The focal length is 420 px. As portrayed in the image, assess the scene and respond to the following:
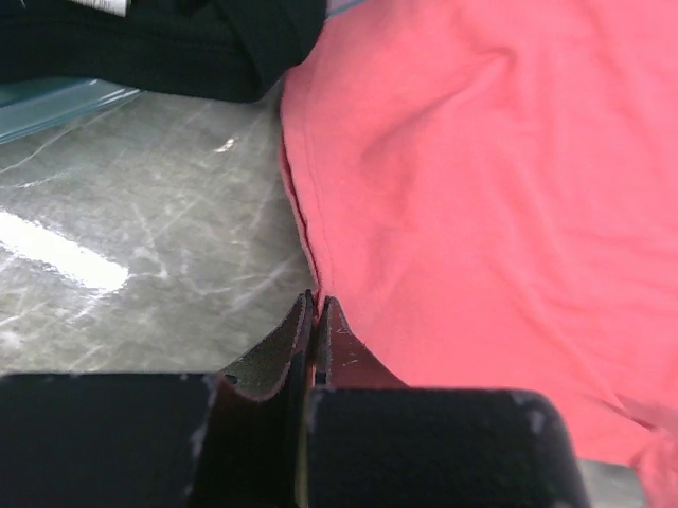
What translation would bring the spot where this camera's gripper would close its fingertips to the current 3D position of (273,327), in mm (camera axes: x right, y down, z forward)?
(-36, 29, 123)

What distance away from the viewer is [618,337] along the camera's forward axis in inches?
14.90

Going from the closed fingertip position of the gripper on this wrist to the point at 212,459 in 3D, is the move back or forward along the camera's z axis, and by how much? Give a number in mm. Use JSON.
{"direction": "back", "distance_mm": 113}

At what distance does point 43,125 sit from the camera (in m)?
0.16

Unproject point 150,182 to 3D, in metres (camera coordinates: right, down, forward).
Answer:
(-0.106, -0.042, 0.235)

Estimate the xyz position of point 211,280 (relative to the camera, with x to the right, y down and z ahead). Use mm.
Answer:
(-77, 15, 254)

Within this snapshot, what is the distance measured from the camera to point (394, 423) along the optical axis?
32 mm

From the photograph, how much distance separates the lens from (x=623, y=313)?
382 mm

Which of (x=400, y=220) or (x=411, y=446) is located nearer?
(x=411, y=446)

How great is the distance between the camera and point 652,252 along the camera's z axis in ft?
1.27

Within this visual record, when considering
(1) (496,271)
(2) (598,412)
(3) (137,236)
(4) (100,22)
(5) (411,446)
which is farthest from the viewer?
(2) (598,412)

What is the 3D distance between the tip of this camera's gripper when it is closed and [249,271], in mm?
123

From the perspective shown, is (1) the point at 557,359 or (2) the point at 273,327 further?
(1) the point at 557,359

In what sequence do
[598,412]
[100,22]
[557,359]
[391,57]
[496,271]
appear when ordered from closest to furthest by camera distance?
[100,22], [391,57], [496,271], [557,359], [598,412]

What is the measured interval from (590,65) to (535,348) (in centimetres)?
23.2

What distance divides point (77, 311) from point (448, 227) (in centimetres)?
23.8

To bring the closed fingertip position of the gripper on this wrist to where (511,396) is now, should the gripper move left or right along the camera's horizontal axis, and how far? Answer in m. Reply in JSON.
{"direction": "right", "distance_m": 0.020}

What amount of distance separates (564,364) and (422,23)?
0.28 m

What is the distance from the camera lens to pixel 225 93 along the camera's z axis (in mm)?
162

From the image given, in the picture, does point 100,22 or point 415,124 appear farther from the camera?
point 415,124

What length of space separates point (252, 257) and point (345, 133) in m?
0.10

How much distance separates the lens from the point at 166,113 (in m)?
0.23

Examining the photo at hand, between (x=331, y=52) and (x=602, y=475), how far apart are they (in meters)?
0.45

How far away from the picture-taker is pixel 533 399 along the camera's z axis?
3.4 centimetres

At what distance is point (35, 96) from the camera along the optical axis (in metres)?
0.15

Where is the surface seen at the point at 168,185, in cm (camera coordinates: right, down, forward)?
(-9.7, -4.1, 23.8)

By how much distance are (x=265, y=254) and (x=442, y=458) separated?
24.0 cm
